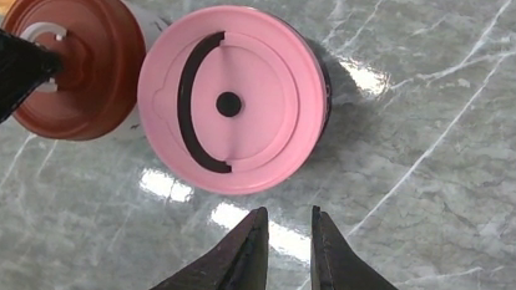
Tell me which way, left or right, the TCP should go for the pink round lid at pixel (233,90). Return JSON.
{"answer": "left"}
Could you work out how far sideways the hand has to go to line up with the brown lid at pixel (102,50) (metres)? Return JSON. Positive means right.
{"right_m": -0.137}
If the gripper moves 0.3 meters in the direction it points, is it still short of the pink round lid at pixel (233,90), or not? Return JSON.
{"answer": false}
